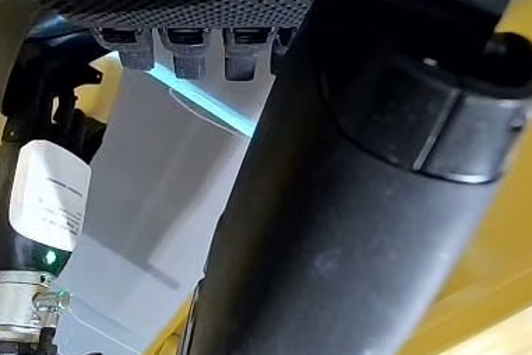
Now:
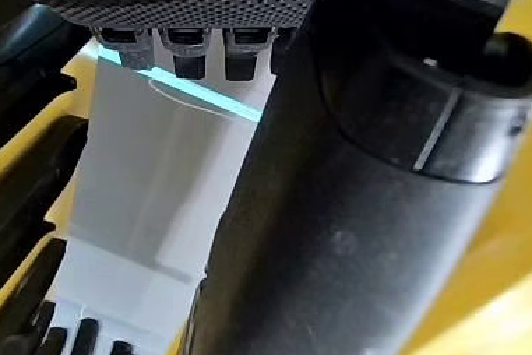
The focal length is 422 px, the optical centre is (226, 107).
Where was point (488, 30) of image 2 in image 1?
on the gripper
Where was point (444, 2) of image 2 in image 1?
on the gripper
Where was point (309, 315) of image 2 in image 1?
on the gripper
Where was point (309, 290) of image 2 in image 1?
on the gripper
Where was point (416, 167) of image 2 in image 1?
on the gripper
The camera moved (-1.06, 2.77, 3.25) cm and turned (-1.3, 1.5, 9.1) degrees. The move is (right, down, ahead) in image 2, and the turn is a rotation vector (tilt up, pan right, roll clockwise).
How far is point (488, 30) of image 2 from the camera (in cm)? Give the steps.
Same point in image 1: it moves with the camera, so can't triangulate
Depth by eye ≈ 5.7 cm
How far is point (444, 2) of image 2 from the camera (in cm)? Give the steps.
Same point in image 1: it moves with the camera, so can't triangulate
Depth by eye ≈ 5.7 cm
